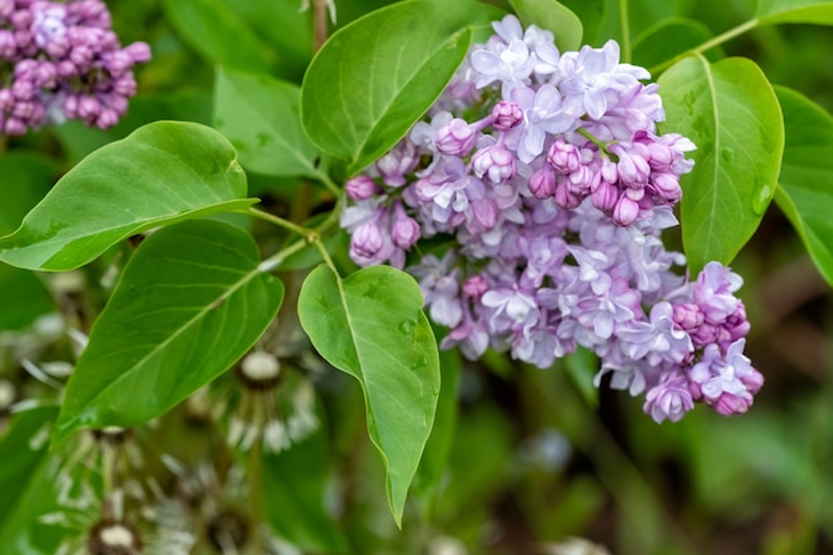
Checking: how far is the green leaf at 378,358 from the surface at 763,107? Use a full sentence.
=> The 3D distance between the green leaf at 378,358 and the surface at 763,107 comes to 13.2 cm.
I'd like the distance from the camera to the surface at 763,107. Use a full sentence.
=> The picture puts the surface at 763,107 at a depth of 48.3 cm.
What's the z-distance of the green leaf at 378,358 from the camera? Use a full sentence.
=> The green leaf at 378,358 is at a depth of 46.7 cm.
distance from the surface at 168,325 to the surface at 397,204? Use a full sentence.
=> The direct distance between the surface at 168,325 and the surface at 397,204 works out to 7.8 cm.
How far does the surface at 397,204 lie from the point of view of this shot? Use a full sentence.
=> The range from the camera to the surface at 397,204 is 49.1 cm.
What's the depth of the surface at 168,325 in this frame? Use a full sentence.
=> From the look of it, the surface at 168,325 is 50.3 cm from the camera.
